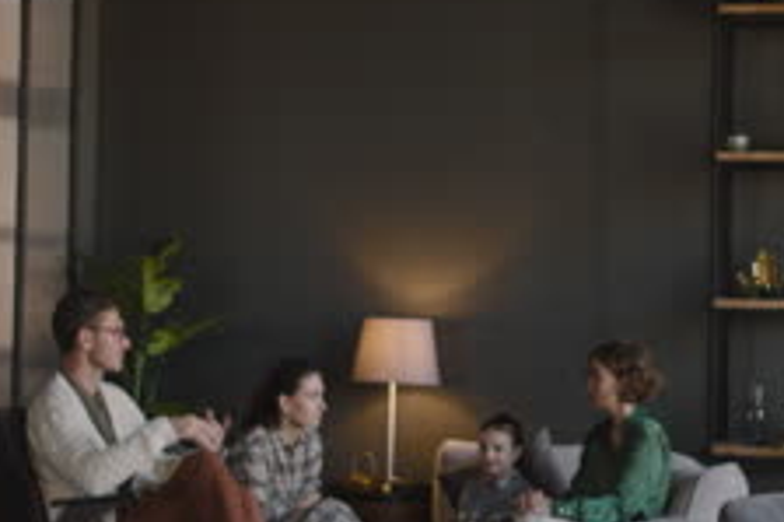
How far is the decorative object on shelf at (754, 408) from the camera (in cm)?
821.1
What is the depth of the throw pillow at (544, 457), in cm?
787.1
